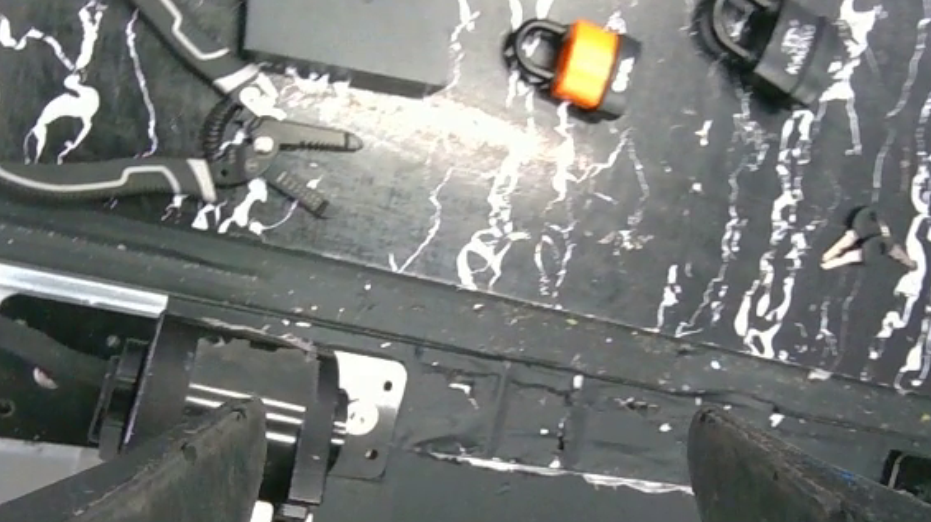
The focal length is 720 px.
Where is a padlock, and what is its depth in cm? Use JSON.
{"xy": [587, 79], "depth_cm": 39.7}
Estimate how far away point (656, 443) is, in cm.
48.1
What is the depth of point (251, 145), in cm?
35.2
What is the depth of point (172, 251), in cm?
35.9
